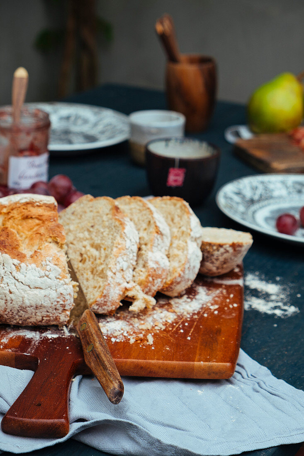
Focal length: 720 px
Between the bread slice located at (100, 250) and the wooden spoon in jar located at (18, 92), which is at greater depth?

The wooden spoon in jar

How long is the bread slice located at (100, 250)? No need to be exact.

About 0.13 m

